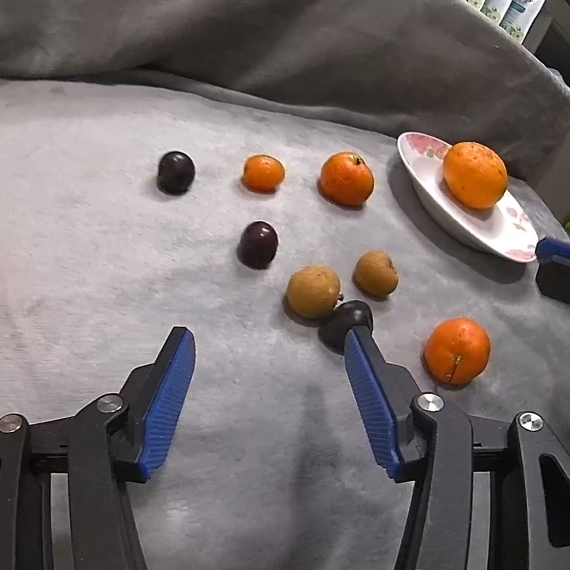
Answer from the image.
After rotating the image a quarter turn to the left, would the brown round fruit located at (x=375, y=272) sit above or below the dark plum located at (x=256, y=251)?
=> above
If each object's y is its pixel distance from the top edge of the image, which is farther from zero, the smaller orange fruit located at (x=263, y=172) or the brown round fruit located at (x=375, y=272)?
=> the brown round fruit
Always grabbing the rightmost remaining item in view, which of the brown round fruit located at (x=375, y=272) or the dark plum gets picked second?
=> the dark plum
